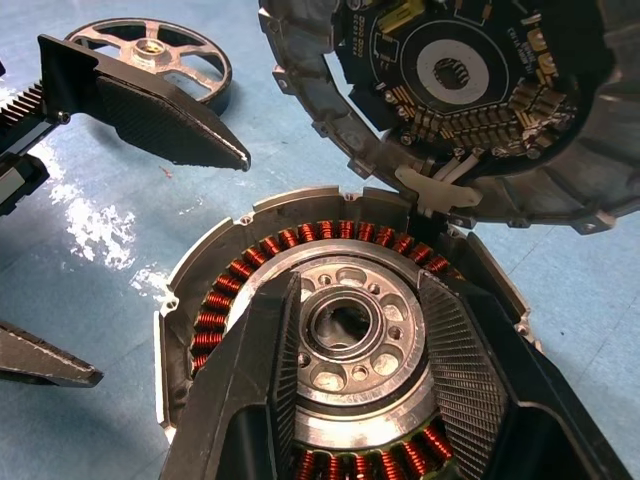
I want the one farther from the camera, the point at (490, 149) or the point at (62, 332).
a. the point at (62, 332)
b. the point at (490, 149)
a
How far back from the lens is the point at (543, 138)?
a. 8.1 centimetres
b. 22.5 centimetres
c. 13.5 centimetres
a
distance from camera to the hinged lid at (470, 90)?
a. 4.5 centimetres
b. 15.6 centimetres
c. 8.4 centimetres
c
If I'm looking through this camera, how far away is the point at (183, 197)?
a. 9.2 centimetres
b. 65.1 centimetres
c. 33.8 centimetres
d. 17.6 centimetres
d
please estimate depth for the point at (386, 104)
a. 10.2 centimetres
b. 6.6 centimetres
a
